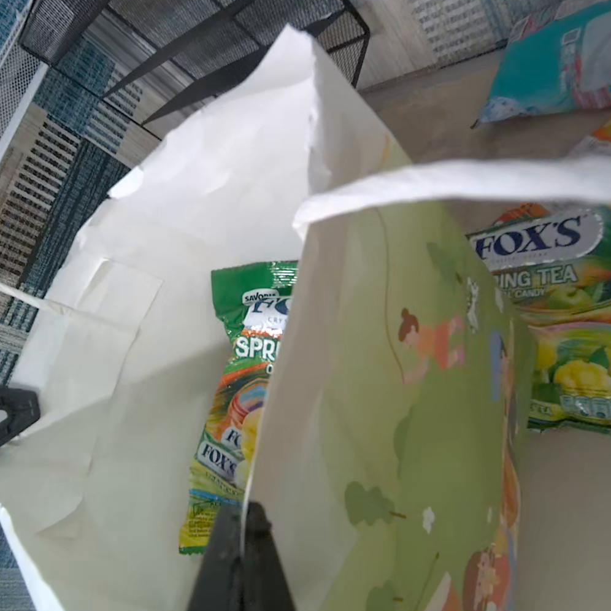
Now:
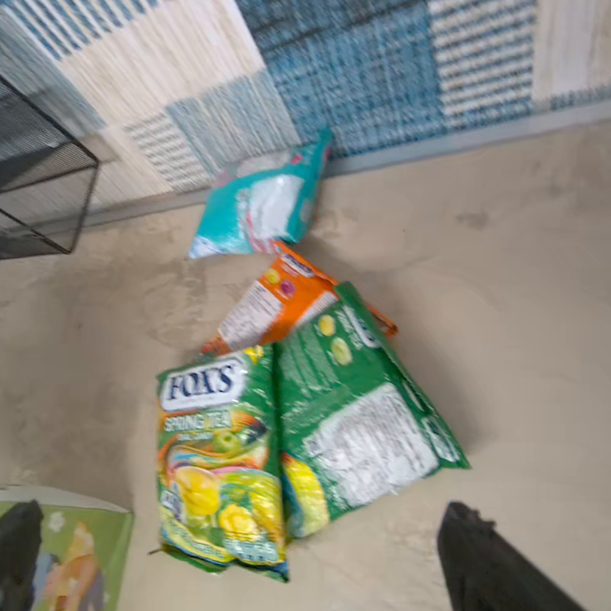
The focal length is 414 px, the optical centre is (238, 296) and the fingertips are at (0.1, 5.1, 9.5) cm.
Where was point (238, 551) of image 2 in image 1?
[580, 408]
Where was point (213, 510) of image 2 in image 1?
[545, 366]
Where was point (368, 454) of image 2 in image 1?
out of view
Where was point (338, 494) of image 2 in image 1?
out of view
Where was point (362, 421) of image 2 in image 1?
out of view
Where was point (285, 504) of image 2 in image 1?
out of view
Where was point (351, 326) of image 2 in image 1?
out of view
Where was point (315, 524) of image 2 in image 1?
out of view
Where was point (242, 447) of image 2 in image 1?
[594, 303]
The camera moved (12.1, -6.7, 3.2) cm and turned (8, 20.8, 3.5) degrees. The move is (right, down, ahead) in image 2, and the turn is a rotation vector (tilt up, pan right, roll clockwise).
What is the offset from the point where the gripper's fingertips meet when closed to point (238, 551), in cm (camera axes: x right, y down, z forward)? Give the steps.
Match in image 1: (580, 408)
Lens distortion: small
Corrected for the turn = (580, 408) rotated by (-8, -20.8, -3.5) degrees = (393, 431)
Shift in x = 393 - 238 = 155 px
Pixels from centre = 393 - 238 = 155 px
Depth = (focal length * move right - pixels from centre * move ahead) / shift = (414 * 12.1 - 155 * 3.2) / 155 = (5009.4 - 496) / 155 = 4513.4 / 155 = 29.1 cm
Right of the camera ~ 0.0 cm
Down from the camera ~ 16.7 cm
Offset = (right, down, depth) - fingertips = (0.0, 16.7, 29.1) - (0.1, 5.1, 9.5) = (-0.1, 11.6, 19.6) cm
Between the fingers? no
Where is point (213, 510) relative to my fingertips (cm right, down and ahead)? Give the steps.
Match in image 1: (545, 366)
Lens distortion: small
Corrected for the turn = (545, 366) rotated by (-8, -20.8, -3.5) degrees = (364, 398)
Shift in x = 364 - 213 = 151 px
Pixels from centre = 364 - 238 = 126 px
Depth = (focal length * move right - pixels from centre * move ahead) / shift = (414 * 12.1 - 126 * 3.2) / 151 = (5009.4 - 403.2) / 151 = 4606.2 / 151 = 30.5 cm
Right of the camera ~ -1.9 cm
Down from the camera ~ 14.7 cm
Offset = (right, down, depth) - fingertips = (-1.9, 14.7, 30.5) - (0.1, 5.1, 9.5) = (-2.0, 9.6, 21.0) cm
Between the fingers? no
